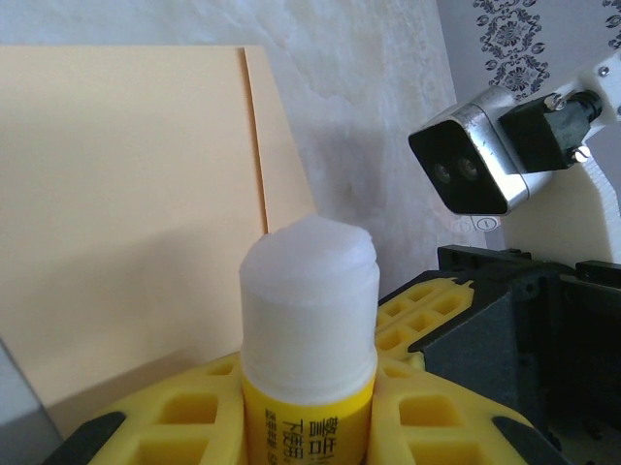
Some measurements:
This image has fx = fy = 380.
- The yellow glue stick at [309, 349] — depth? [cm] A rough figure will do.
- The yellow glue stick at [309, 349] sits 6 centimetres from the camera.
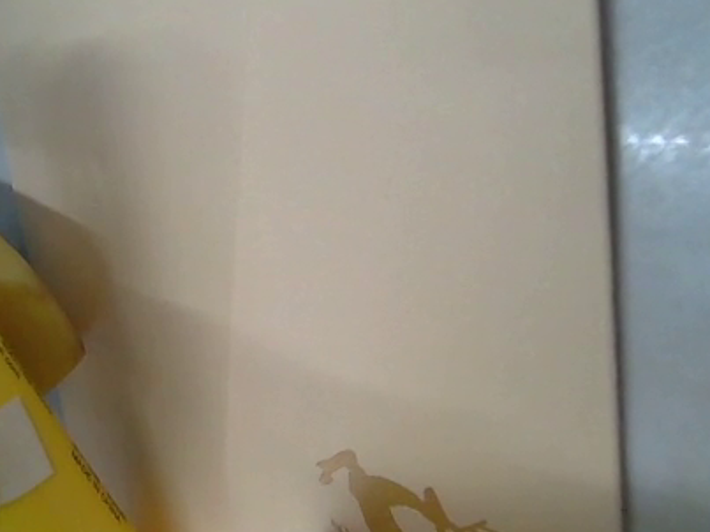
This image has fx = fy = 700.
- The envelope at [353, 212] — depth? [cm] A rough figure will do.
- The envelope at [353, 212] sits 8 centimetres from the camera.
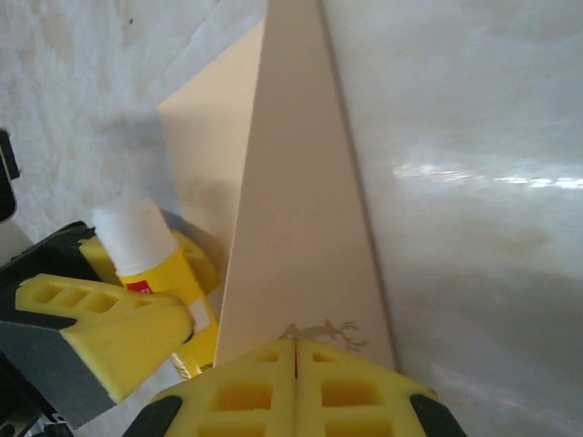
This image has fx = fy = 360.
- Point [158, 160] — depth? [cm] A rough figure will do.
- Point [158, 160] sits 20 centimetres from the camera.
